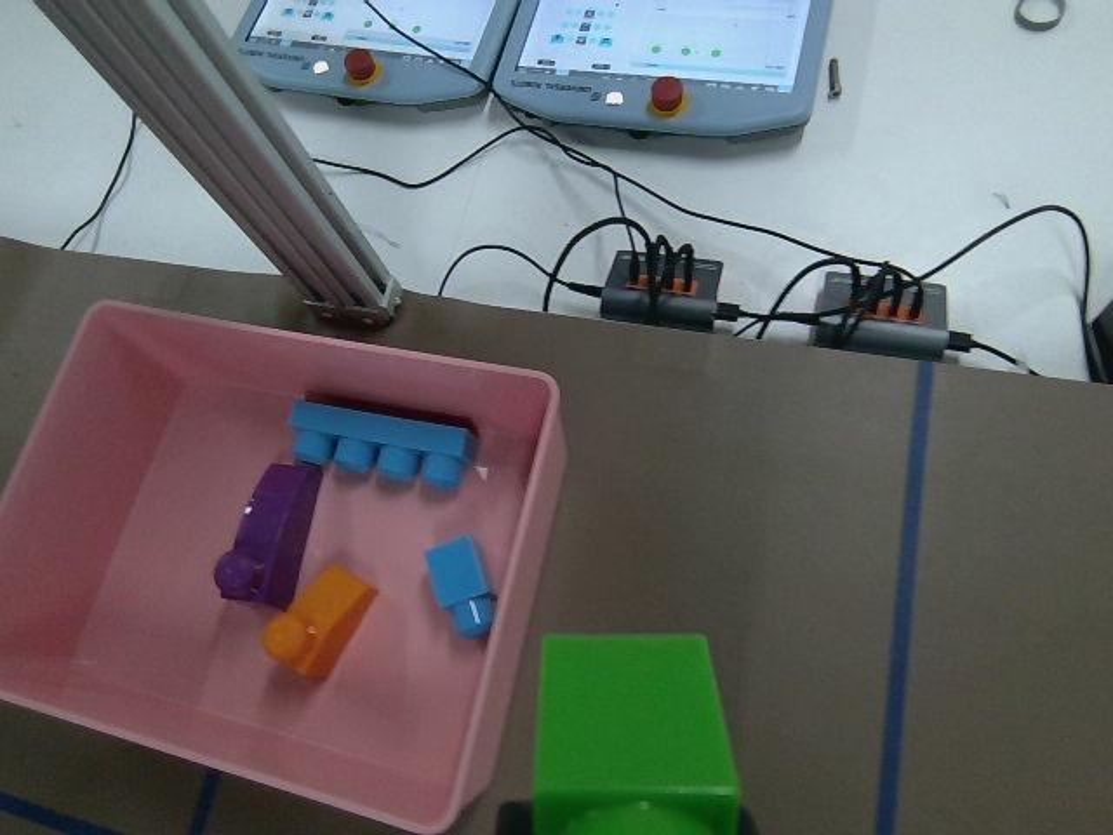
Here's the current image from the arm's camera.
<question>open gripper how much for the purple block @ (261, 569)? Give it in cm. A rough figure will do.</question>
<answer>About 4 cm.</answer>
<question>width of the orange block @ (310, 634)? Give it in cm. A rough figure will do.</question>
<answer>My estimate is 4 cm.</answer>
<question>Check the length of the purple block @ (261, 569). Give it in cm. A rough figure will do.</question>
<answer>9 cm.</answer>
